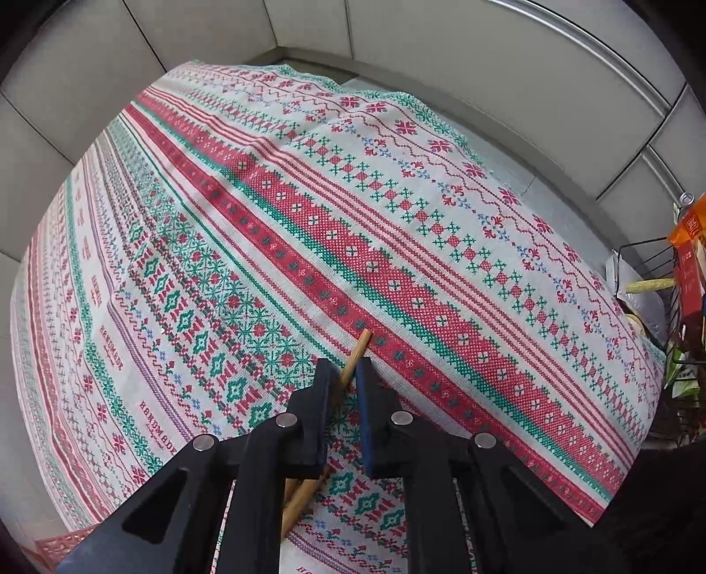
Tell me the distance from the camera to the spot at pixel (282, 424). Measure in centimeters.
7.6
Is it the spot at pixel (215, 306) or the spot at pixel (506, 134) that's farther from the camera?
spot at pixel (506, 134)
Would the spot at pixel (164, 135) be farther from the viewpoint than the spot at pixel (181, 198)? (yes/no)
Yes
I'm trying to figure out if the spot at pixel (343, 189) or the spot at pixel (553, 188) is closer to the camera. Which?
spot at pixel (343, 189)
